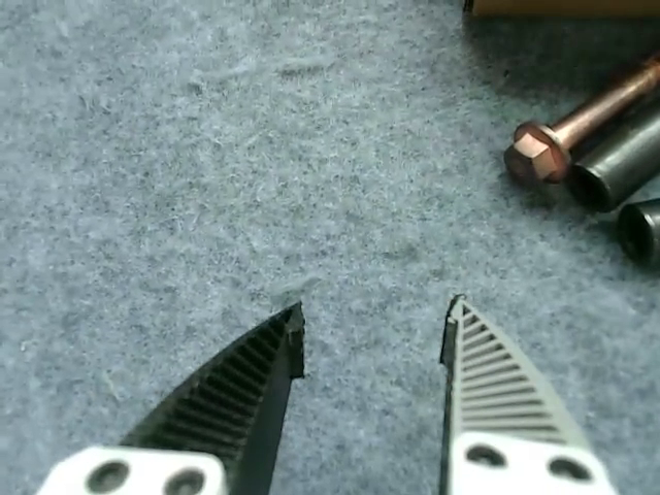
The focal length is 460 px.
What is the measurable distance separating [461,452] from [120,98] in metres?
0.165

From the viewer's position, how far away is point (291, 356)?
0.120 meters

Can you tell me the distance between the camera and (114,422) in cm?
15.4

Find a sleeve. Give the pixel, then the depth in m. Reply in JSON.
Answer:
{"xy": [624, 164], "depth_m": 0.128}

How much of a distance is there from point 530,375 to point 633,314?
0.204ft

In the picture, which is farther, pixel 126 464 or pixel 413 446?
pixel 413 446

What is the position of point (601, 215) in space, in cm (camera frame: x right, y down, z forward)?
(8.2, -1.0, 14.2)

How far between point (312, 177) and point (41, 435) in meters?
0.126

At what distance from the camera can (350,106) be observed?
159mm

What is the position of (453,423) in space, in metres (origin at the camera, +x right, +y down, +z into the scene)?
(0.022, 0.032, 0.085)

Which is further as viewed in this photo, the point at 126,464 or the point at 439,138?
the point at 439,138

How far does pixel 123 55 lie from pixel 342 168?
9.7 cm

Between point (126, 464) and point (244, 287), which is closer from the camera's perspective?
point (126, 464)

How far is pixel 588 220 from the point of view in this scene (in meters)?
0.142

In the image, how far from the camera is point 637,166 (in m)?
0.128

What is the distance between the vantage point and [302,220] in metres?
0.155

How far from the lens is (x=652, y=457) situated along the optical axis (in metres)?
0.129

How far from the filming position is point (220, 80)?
0.553 feet
